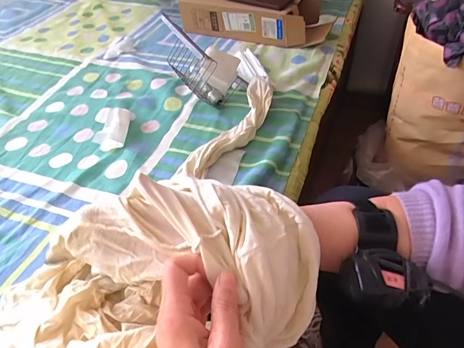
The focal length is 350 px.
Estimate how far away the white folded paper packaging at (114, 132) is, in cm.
61.1
